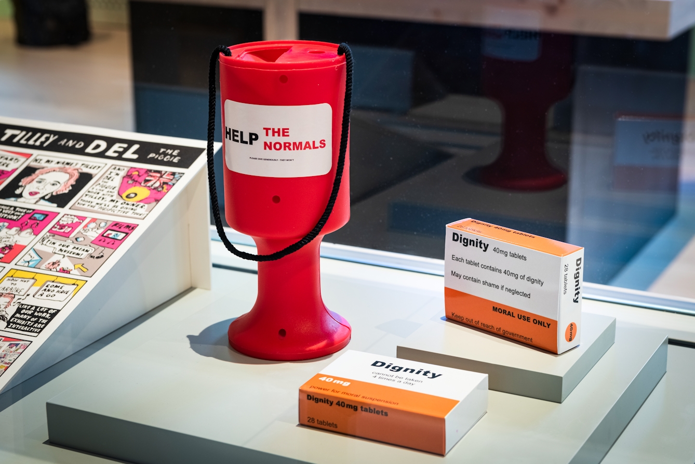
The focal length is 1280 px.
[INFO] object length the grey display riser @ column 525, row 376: 16 centimetres.
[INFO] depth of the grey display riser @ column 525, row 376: 97 centimetres.
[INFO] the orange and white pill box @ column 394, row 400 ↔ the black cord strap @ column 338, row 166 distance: 19 centimetres.
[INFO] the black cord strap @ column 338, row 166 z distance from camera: 99 centimetres.
